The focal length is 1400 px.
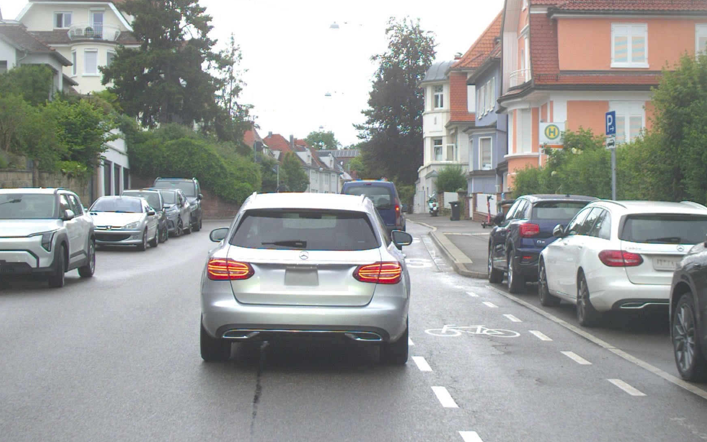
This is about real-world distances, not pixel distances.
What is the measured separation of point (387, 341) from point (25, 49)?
5468 centimetres

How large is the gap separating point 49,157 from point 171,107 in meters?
32.4

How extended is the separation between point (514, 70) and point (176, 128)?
1704 centimetres

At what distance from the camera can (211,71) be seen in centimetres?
7325

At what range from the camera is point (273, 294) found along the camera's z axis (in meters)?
10.9

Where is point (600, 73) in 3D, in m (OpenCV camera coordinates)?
(9.68, -5.74, 54.77)

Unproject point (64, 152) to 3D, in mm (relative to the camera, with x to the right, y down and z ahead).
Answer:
(-9471, -2243, 45720)

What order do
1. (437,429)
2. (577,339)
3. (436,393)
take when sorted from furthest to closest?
(577,339) > (436,393) > (437,429)

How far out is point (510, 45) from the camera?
77.3 metres

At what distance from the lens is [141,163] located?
216 feet

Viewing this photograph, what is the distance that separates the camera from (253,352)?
1073 cm

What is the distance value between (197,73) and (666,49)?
27.2 metres

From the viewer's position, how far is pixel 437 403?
9978 millimetres

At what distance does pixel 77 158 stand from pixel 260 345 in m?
43.6

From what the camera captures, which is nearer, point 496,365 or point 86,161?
point 496,365

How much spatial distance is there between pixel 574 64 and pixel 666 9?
415cm

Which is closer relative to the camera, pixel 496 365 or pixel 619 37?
pixel 496 365

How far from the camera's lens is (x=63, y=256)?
21736 millimetres

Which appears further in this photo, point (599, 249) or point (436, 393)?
point (599, 249)

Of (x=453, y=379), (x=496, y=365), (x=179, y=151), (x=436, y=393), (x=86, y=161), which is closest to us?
(x=436, y=393)

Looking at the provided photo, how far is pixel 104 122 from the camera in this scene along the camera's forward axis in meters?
53.2

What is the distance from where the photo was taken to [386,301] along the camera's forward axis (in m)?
10.8

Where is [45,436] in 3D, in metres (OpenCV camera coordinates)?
(-1.92, 1.33, 8.69)
